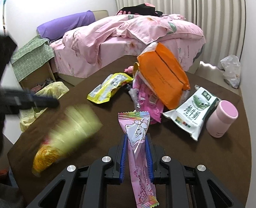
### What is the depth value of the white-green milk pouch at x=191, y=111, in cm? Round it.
20 centimetres or so.

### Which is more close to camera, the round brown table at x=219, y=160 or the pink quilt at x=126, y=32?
The round brown table is nearer the lens.

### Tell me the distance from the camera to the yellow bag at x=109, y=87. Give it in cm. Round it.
Maybe 28 centimetres.

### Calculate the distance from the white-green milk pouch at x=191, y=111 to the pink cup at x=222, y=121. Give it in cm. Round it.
Best guess: 7 centimetres.

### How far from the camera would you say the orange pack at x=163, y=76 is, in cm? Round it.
Roughly 23 centimetres.

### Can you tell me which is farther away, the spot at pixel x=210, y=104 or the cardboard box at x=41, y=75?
The farther one is the cardboard box at x=41, y=75.

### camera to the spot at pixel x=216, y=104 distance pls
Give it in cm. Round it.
22 centimetres from the camera.

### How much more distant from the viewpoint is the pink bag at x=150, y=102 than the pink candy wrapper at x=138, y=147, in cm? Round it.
Around 11 centimetres, I think.

